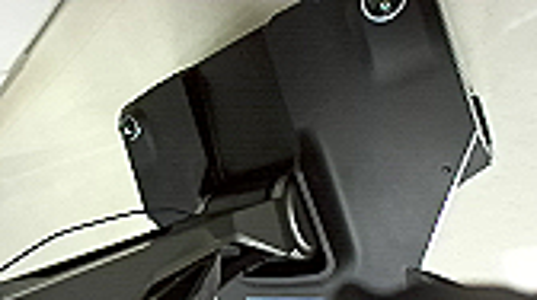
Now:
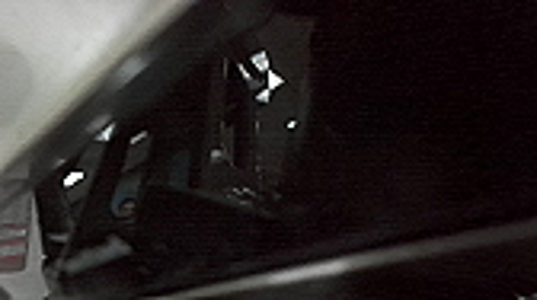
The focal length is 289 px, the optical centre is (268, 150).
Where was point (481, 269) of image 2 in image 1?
on the gripper
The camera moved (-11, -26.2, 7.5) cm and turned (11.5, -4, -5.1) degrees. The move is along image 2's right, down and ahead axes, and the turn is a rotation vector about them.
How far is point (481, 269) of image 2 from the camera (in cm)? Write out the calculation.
In image 1: it moves with the camera, so can't triangulate
Depth ≈ 4.2 cm
